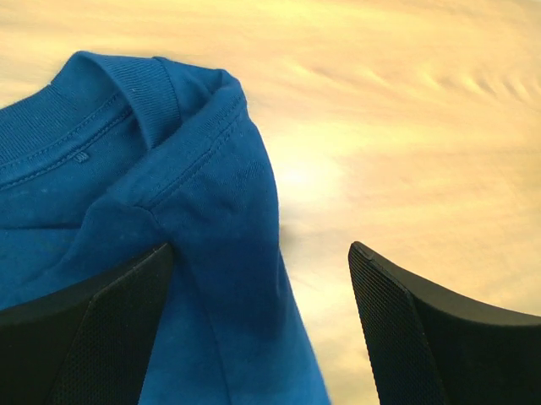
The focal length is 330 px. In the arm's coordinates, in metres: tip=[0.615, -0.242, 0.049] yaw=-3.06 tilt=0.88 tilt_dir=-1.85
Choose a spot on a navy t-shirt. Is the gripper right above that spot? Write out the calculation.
Navy t-shirt: pixel (136, 153)
Spot straight below the gripper: (257, 247)
Gap right in the picture ≈ -0.050 m
Gap up in the picture ≈ 0.041 m
Picture right, in the arm's axes = (cos(yaw), sin(yaw)) = (cos(-3.06), sin(-3.06)) = (-0.997, -0.082)
Picture up, in the arm's axes = (-sin(yaw), cos(yaw)) = (0.082, -0.997)
Move = gap right × picture right + gap up × picture up = -0.050 × (-0.997, -0.082) + 0.041 × (0.082, -0.997) = (0.053, -0.037) m
New position = tip + move = (0.615, -0.242) + (0.053, -0.037) = (0.668, -0.279) m
Length of the move = √(0.053² + (-0.037)²) = 0.065 m
Lined up (within 0.02 m)? 0.065 ≥ 0.02, so no
